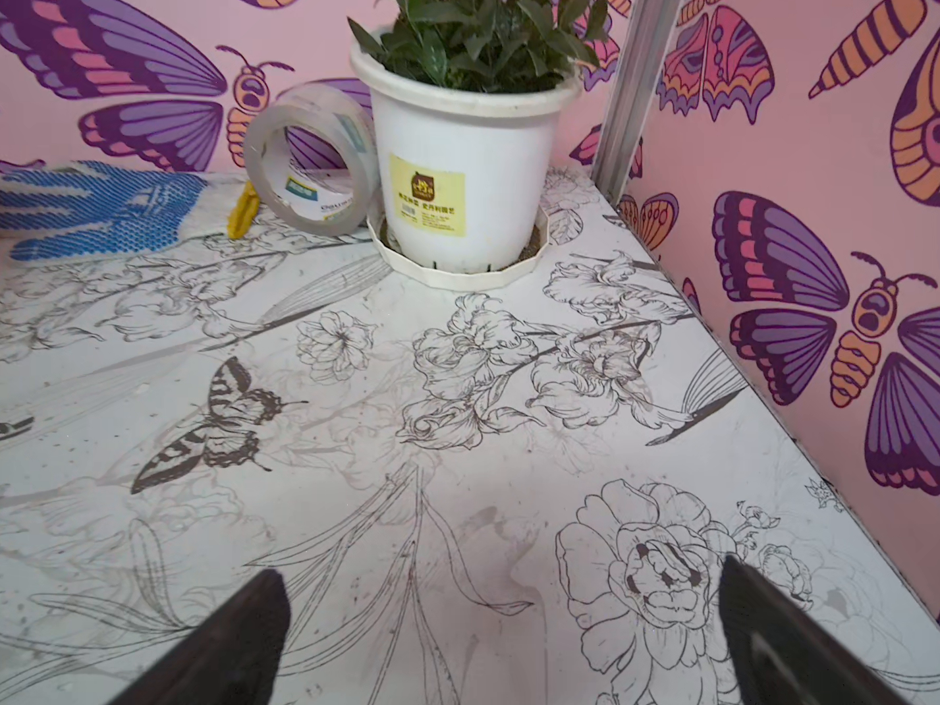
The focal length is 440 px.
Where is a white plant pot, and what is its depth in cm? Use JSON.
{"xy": [464, 145], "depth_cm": 29.2}
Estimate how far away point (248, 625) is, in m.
0.08
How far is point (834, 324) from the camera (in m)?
0.32
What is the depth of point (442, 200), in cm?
32.4
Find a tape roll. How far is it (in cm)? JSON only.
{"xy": [323, 199], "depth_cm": 40.9}
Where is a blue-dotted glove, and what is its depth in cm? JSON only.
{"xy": [86, 211], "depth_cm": 37.2}
